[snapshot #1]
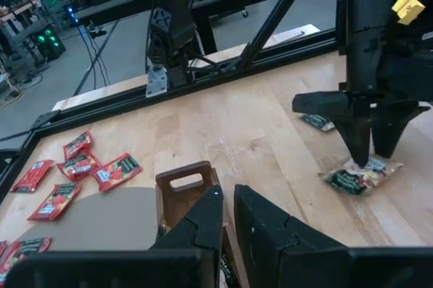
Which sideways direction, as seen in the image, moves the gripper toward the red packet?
left
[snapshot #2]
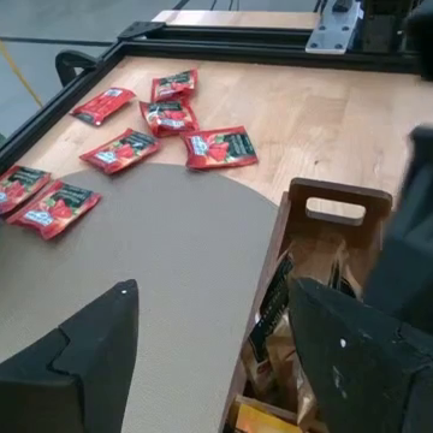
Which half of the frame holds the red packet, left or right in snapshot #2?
left
